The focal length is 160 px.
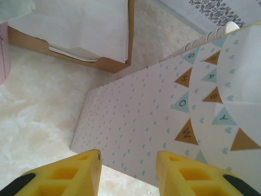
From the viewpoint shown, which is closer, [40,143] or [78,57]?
[40,143]

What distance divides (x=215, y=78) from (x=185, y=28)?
0.52m

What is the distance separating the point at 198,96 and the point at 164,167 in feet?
0.19

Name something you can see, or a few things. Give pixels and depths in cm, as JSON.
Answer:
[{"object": "cardboard box", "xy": [110, 63], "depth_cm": 30.0}]

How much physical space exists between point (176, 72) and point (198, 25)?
0.60 meters

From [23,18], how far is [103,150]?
8.47 inches

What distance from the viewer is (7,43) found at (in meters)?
0.17

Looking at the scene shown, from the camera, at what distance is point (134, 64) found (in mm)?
388

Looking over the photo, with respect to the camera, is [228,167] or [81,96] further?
[81,96]

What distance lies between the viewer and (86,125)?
9.89 inches

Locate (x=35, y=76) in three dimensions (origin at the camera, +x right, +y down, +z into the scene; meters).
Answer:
(-0.151, -0.037, 0.261)

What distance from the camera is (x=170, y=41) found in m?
0.49

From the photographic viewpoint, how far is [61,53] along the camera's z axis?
10.39 inches

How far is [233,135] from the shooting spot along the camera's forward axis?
0.275ft

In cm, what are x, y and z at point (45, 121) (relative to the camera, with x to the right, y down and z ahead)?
(-13.4, 3.6, 26.0)

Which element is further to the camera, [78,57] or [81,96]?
[81,96]

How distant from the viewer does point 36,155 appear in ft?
0.81

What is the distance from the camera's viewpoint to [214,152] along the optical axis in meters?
0.09
